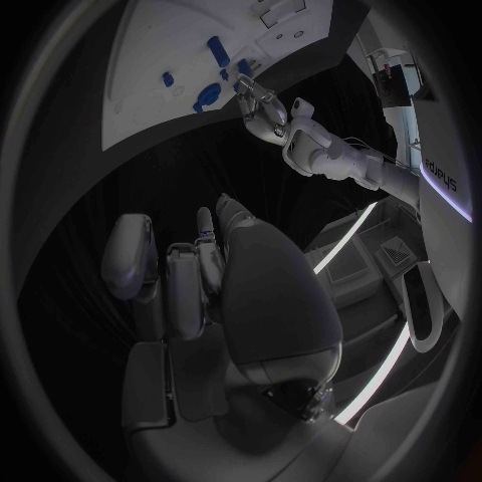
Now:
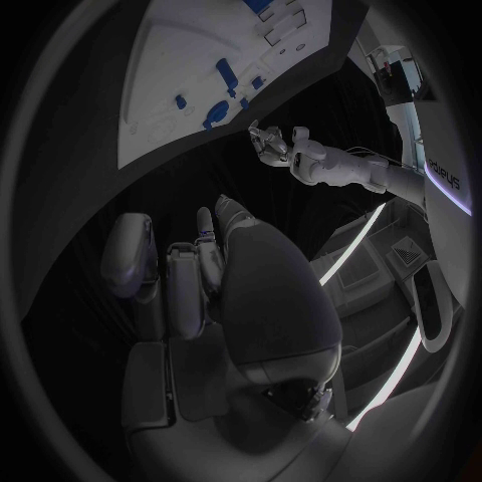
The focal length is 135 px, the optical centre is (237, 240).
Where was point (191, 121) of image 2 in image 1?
[180, 102]
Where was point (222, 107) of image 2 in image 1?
[214, 90]
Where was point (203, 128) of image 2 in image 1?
[193, 111]
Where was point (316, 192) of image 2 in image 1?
[308, 184]
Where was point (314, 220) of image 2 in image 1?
[305, 213]
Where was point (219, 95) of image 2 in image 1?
[211, 77]
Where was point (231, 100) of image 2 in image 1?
[223, 83]
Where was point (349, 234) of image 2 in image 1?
[340, 230]
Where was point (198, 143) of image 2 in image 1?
[188, 127]
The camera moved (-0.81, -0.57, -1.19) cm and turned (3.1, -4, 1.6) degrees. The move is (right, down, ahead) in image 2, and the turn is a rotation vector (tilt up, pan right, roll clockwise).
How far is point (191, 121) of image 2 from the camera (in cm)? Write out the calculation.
Match in image 1: (180, 102)
Lens distortion: too large to triangulate
Depth by eye ≈ 25.0 cm
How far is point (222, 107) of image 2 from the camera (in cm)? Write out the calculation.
Match in image 1: (214, 90)
Lens distortion: too large to triangulate
Depth by eye ≈ 26.3 cm
